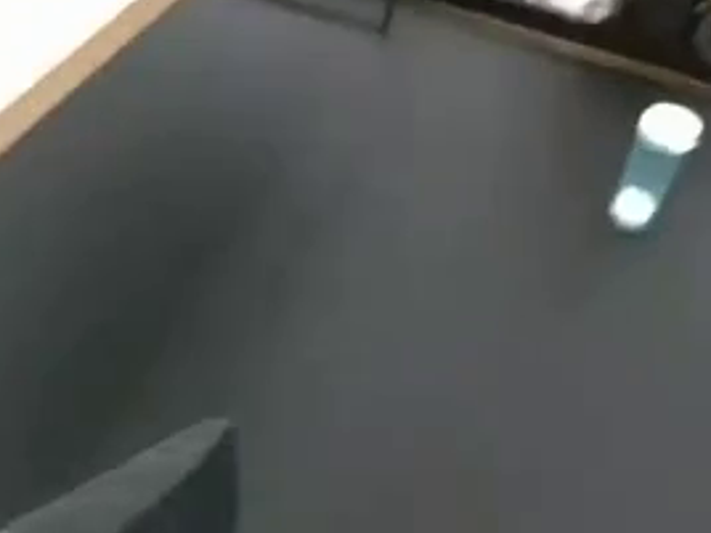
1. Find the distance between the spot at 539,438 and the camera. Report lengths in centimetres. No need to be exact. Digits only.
35
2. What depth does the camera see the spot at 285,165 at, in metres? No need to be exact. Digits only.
0.45
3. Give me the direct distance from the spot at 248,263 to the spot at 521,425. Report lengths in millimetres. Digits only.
146
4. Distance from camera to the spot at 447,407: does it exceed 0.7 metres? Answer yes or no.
No
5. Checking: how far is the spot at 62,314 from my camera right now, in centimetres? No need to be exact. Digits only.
37
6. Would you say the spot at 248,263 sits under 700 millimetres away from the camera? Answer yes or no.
Yes
